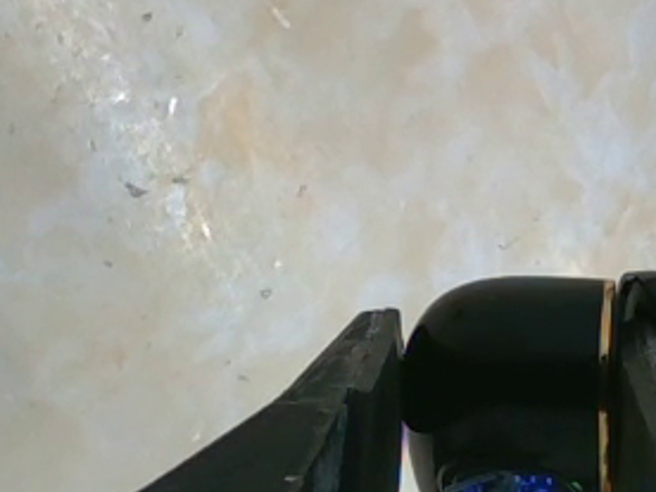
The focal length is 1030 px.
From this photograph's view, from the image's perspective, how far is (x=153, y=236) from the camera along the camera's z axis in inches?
10.15

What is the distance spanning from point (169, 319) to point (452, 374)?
0.140m

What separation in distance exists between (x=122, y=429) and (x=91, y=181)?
0.198 feet

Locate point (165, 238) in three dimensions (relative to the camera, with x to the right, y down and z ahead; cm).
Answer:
(-3.8, -0.2, 26.0)

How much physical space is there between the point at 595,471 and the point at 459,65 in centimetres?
19.5

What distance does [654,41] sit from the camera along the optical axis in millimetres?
356

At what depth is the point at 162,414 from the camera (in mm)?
266

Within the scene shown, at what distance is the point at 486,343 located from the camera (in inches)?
5.28

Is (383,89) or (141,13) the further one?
(383,89)

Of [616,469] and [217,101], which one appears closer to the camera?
[616,469]

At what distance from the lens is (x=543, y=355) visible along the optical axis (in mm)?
130

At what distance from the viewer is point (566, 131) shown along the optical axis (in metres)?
0.335

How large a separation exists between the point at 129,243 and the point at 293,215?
0.150ft

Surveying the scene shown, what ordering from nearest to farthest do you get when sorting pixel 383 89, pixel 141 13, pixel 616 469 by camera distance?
pixel 616 469 < pixel 141 13 < pixel 383 89

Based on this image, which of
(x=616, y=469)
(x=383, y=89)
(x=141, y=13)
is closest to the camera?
(x=616, y=469)

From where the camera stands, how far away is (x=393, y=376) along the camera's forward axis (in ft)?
0.454

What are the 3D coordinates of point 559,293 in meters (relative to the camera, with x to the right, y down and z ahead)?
(0.031, 0.006, 0.136)

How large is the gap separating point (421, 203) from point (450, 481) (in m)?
0.174

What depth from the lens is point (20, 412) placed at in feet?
0.806

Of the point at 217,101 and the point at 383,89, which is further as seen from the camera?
the point at 383,89

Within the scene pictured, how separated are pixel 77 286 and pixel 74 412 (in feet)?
0.097

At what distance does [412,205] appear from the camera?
30.2cm

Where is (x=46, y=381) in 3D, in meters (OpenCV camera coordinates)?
(-0.062, 0.031, 0.248)
